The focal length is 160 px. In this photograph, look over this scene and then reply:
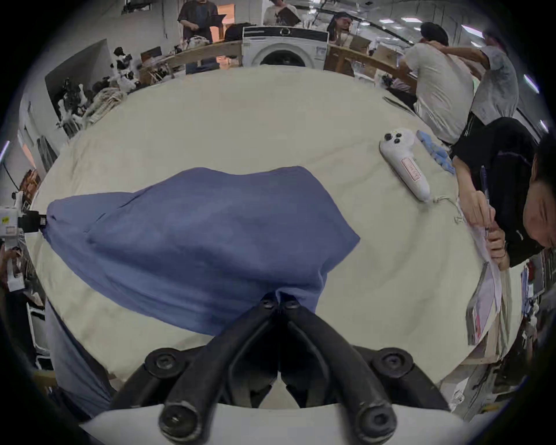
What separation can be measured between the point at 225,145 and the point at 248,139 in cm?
3.3

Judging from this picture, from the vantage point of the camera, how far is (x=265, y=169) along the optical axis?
0.600 feet

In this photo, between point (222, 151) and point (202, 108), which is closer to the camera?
point (222, 151)

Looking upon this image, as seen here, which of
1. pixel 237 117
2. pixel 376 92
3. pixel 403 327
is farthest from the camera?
pixel 376 92

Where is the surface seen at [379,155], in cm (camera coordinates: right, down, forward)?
(16.3, -10.9, 21.8)

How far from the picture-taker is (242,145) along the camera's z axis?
204mm

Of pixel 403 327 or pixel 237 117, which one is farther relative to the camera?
pixel 237 117

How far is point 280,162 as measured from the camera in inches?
7.49

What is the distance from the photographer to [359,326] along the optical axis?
113 millimetres

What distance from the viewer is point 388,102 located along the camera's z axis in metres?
0.42

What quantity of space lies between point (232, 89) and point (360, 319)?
1.725 ft

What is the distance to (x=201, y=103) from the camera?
0.28 metres

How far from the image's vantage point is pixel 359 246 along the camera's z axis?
0.15 meters

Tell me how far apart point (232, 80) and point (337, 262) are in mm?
585

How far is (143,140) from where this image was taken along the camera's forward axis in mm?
221

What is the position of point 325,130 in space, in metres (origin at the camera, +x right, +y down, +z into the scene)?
(0.078, -0.151, 0.235)

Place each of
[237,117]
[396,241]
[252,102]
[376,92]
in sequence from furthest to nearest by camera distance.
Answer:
[376,92], [252,102], [237,117], [396,241]

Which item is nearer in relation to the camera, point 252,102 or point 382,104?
point 252,102

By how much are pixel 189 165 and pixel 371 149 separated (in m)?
0.27

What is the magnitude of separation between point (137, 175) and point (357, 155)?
0.33 meters

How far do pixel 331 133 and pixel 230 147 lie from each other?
0.524 feet

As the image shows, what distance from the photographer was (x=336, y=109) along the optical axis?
11.42 inches

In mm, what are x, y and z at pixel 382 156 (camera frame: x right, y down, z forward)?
(167, -106, 217)
